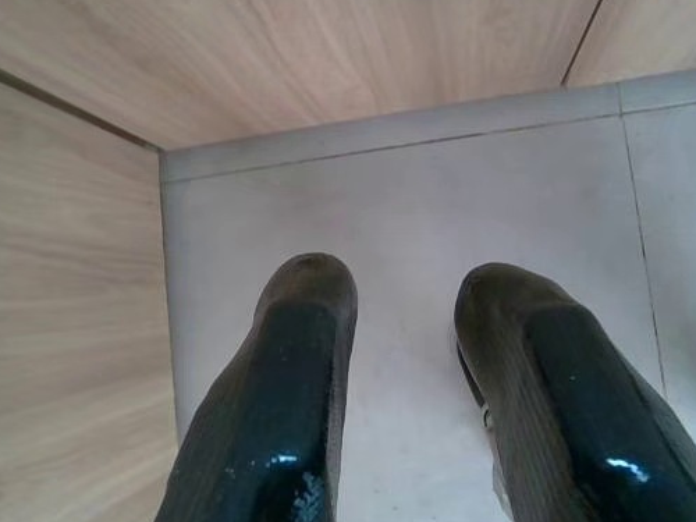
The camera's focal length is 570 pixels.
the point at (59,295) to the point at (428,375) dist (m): 0.391
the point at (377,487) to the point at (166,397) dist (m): 0.270
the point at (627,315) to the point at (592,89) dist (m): 0.261
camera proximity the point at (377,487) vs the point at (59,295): point at (59,295)
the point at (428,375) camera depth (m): 0.653
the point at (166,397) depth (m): 0.675
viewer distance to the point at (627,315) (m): 0.613
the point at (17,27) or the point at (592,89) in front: point at (17,27)
